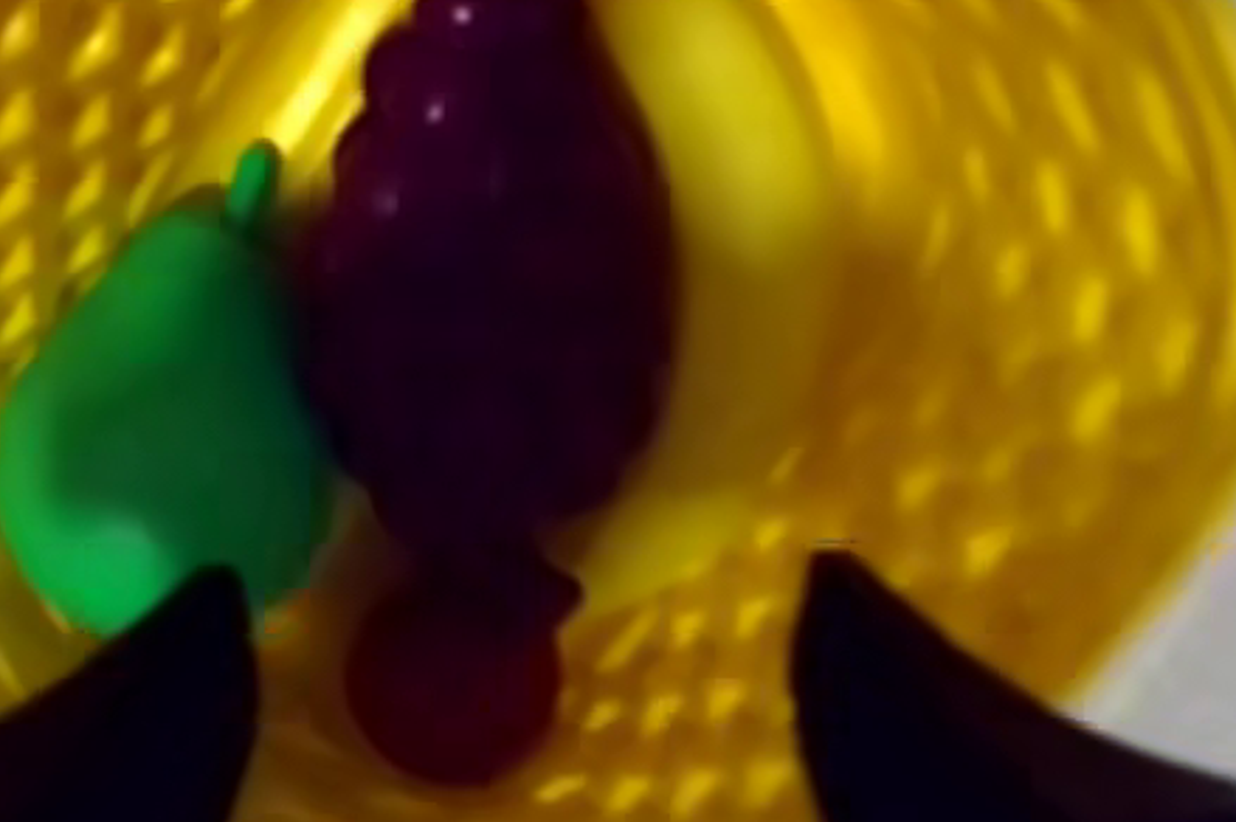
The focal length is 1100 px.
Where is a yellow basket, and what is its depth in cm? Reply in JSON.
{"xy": [1054, 246], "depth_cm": 17.8}
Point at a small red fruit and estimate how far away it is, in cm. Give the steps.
Pixel: (449, 685)
Opposite edges: (349, 652), (549, 728)
Size in the image = √((549 − 349)² + (728 − 652)²) = 214 px
Real size ≈ 4.2 cm
Depth = focal length × real size ÷ size in the image = 1100 × 4.2 ÷ 214 = 21.6 cm
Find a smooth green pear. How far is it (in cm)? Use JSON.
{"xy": [153, 429], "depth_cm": 16.6}
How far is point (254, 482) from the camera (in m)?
0.173
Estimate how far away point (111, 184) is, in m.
0.170
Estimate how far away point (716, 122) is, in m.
0.191
